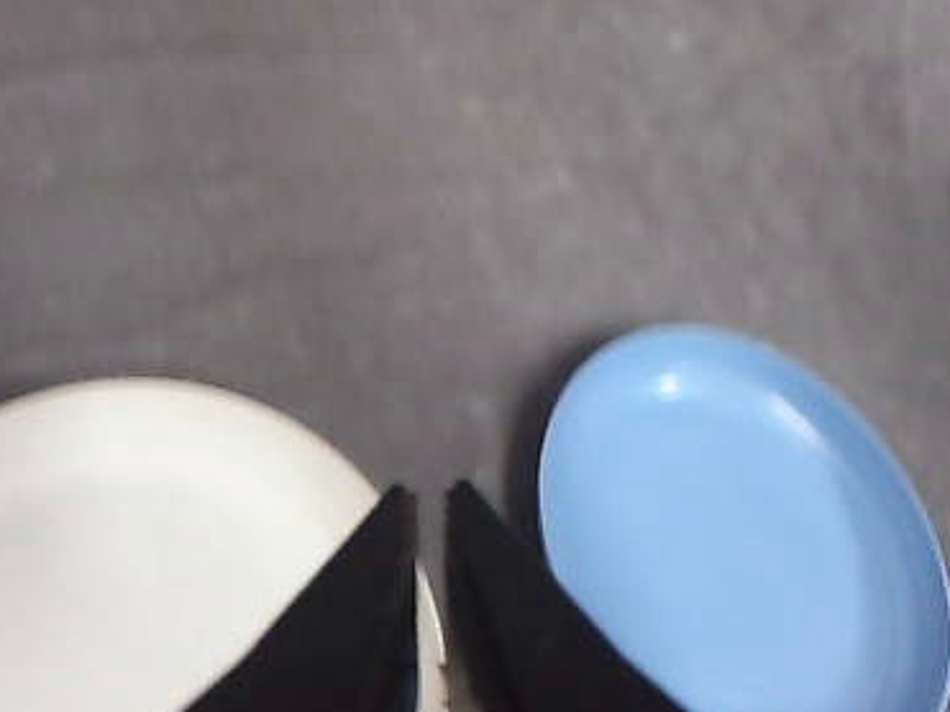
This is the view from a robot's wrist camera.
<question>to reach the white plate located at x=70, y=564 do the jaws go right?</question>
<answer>no</answer>
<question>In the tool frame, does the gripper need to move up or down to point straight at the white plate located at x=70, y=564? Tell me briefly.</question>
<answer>Move the gripper down.</answer>
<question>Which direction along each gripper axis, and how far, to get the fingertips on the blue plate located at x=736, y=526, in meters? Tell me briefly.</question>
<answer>It's 0.130m right, 0.222m down and 0.325m forward in the gripper's frame.</answer>
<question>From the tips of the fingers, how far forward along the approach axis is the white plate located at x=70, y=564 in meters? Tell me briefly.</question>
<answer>It's 0.230m.</answer>
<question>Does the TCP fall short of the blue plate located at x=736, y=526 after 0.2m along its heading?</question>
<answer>yes</answer>
